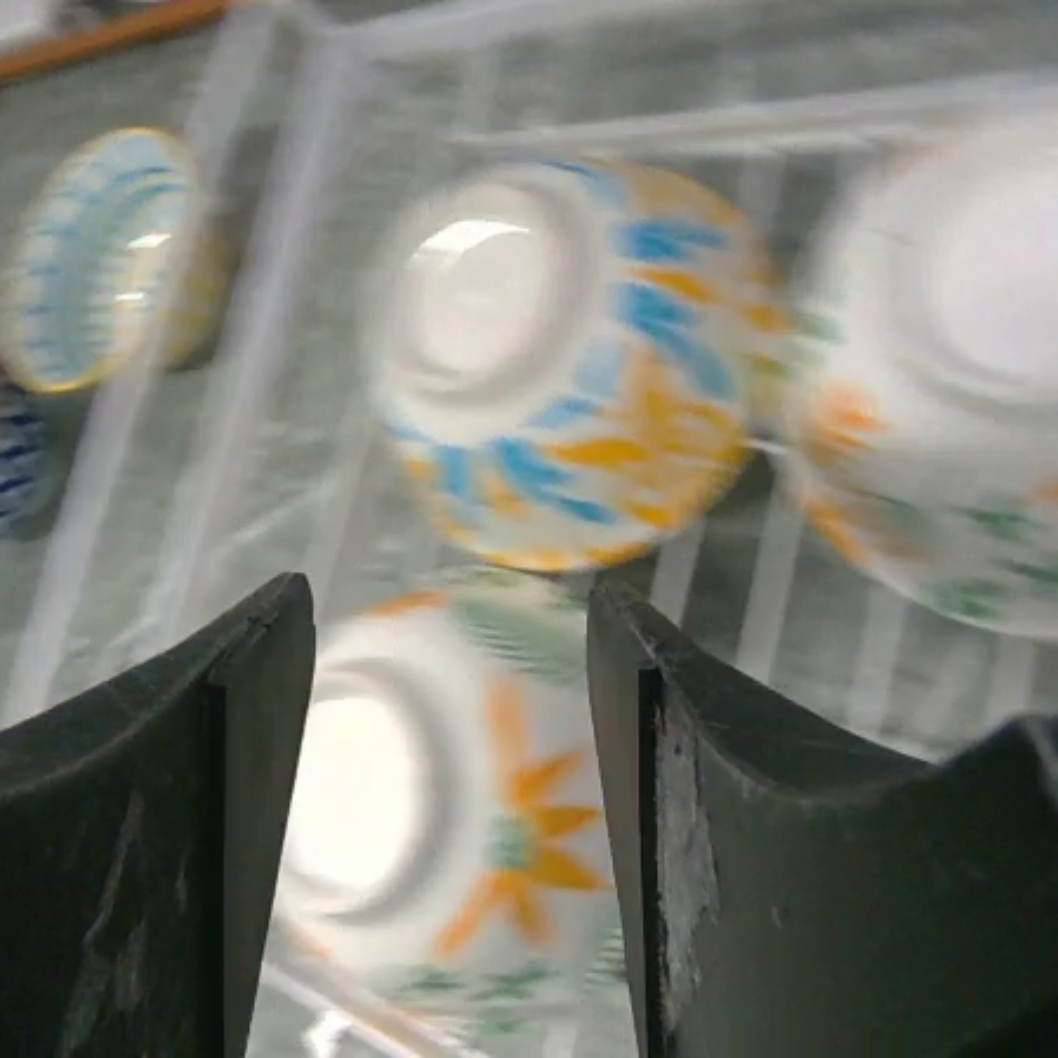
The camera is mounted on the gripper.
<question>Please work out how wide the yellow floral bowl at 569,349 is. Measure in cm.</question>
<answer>10</answer>
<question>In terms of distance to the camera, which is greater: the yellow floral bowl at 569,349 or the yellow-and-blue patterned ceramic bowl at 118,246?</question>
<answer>yellow-and-blue patterned ceramic bowl</answer>
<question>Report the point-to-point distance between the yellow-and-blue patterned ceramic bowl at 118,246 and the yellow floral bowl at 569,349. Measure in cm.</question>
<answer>32</answer>
